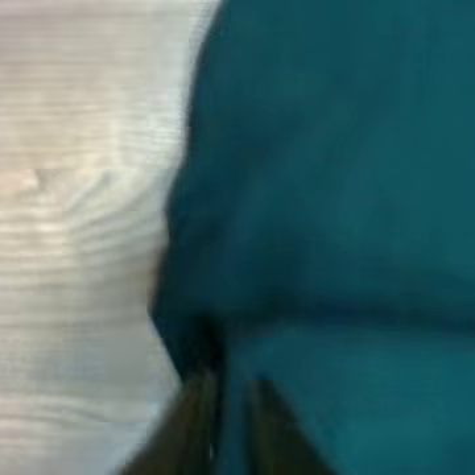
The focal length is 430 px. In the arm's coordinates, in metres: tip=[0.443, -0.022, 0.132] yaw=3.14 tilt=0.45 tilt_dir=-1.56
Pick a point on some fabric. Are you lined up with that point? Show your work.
Fabric: at (411, 250)
Where the gripper would land: (231, 300)
Gap right in the picture ≈ 0.095 m
Gap up in the picture ≈ 0.028 m
Picture right, in the arm's axes = (cos(yaw), sin(yaw)) = (cos(3.14), sin(3.14)) = (-1.000, 0.002)
Picture up, in the arm's axes = (-sin(yaw), cos(yaw)) = (-0.002, -1.000)
Move = gap right × picture right + gap up × picture up = 0.095 × (-1.000, 0.002) + 0.028 × (-0.002, -1.000) = (-0.095, -0.028) m
Goal = tip + move = (0.443, -0.022) + (-0.095, -0.028) = (0.348, -0.050) m
Distance to move = √((-0.095)² + (-0.028)²) = 0.099 m
Lined up (within 0.02 m)? 0.099 ≥ 0.02, so no
